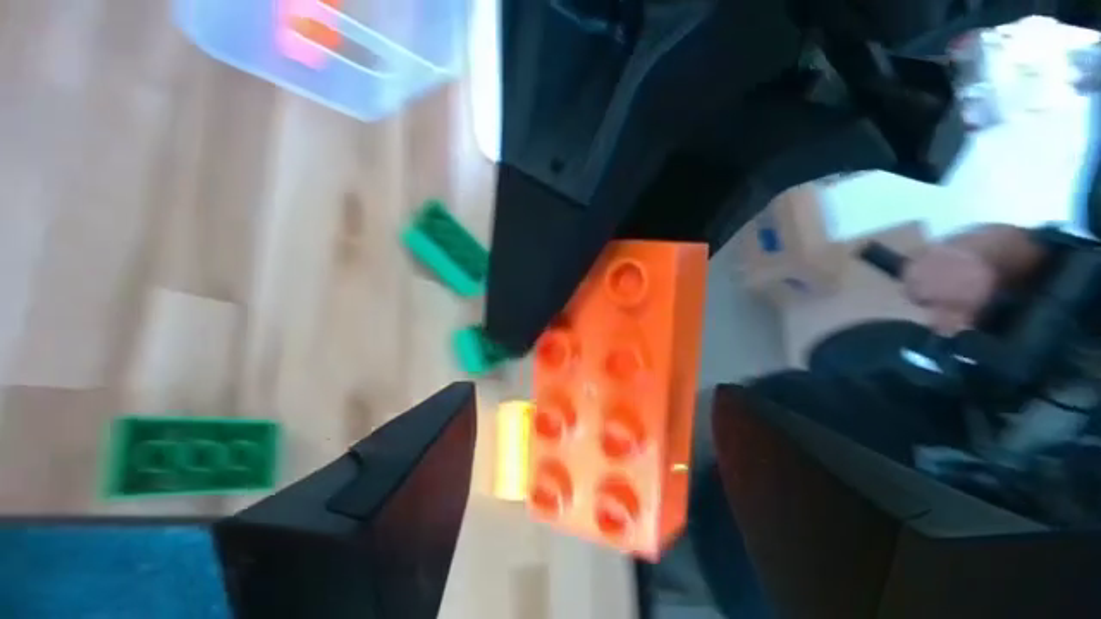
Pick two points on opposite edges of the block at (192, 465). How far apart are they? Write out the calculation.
Real size ~ 3.2 cm
Opposite edges: (192, 418), (192, 494)
Apparent size = 494 - 418 = 76 px
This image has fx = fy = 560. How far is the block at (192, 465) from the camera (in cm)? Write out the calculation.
Distance from the camera = focal length * real size / apparent size = 560 * 3.2 / 76 = 23.6 cm
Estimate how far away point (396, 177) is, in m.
0.379
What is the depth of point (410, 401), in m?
0.346
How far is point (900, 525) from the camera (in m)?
0.060
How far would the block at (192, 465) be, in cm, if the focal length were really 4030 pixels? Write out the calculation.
Distance from the camera = focal length * real size / apparent size = 4030 * 3.2 / 76 = 169.7 cm
